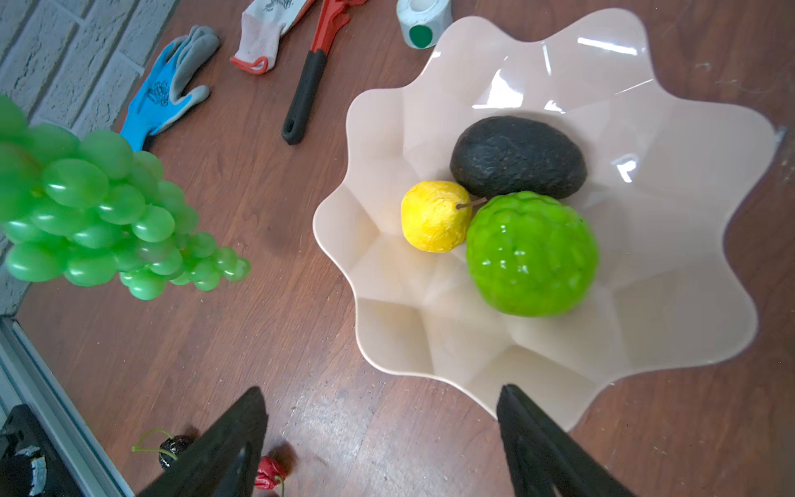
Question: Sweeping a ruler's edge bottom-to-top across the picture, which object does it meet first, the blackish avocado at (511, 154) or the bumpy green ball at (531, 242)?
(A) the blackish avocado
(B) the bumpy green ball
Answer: (B)

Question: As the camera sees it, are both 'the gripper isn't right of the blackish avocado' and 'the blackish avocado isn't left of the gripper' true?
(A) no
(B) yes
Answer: (B)

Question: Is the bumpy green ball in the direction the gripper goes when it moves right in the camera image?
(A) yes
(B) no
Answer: (A)

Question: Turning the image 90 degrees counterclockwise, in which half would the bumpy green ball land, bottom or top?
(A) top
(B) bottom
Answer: (A)

